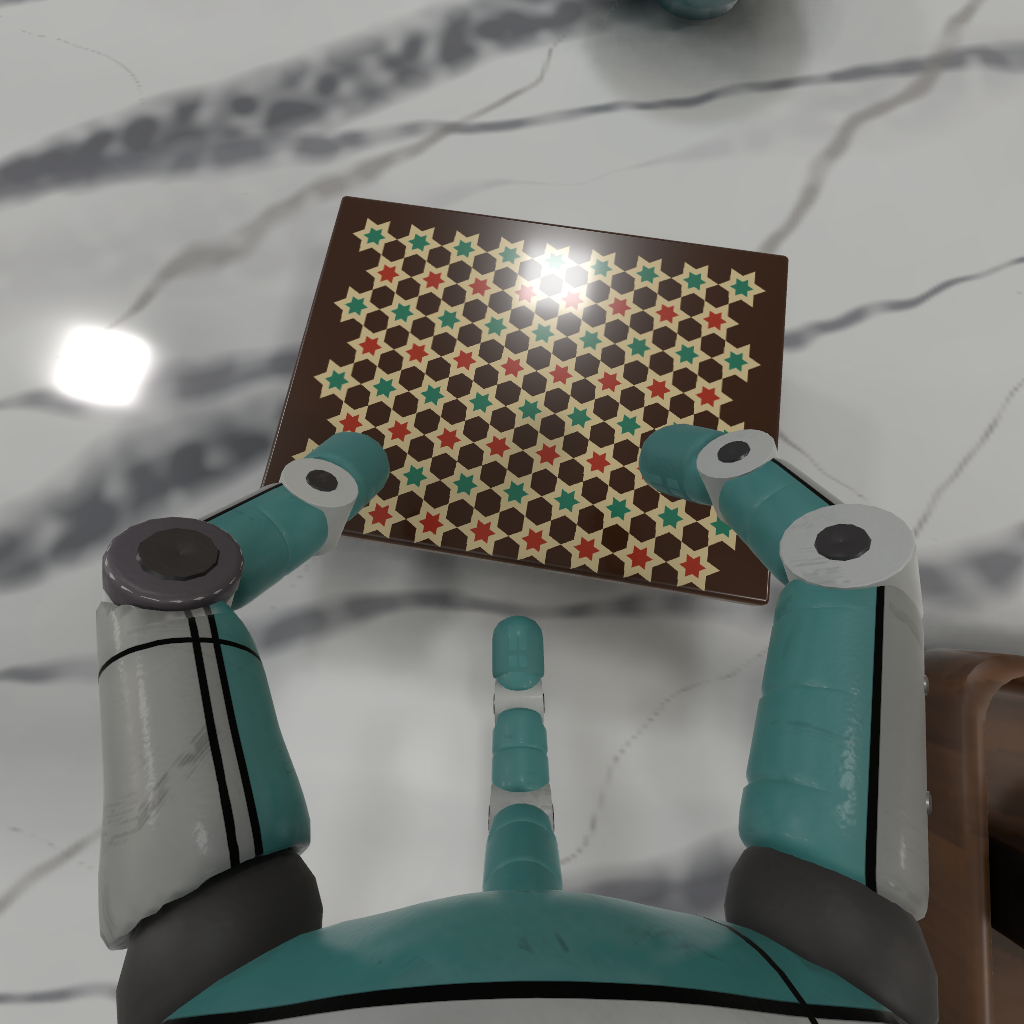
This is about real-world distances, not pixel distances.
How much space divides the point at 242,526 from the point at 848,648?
0.081 meters

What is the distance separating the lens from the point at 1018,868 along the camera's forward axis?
0.145 meters

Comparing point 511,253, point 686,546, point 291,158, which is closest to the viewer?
point 686,546

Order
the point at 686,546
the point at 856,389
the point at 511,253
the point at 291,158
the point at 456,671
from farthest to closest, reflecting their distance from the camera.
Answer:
the point at 291,158, the point at 856,389, the point at 456,671, the point at 511,253, the point at 686,546

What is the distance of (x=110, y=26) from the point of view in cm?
26.1

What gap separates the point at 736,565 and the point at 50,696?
26.9 centimetres

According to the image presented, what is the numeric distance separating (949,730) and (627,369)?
0.546ft

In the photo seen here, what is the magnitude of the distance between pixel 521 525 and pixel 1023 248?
29.6 centimetres

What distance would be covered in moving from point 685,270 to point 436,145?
170 mm

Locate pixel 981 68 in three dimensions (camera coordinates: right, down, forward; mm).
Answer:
(254, -240, 250)

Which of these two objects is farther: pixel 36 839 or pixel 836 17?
pixel 836 17

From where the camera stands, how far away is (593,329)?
154 millimetres

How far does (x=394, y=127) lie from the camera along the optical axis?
245 millimetres

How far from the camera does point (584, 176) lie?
23.8 centimetres

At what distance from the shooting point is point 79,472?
20.9 centimetres

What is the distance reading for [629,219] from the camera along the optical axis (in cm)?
23.3

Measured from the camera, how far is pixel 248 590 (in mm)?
68

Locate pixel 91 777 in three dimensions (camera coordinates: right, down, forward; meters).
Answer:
(-0.167, 0.106, 0.184)

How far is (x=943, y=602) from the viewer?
0.195 m

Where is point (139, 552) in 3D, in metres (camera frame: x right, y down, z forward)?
(-0.046, 0.005, 0.058)

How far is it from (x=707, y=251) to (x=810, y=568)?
0.465ft

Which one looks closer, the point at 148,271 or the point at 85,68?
the point at 148,271

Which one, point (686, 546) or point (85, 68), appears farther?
point (85, 68)
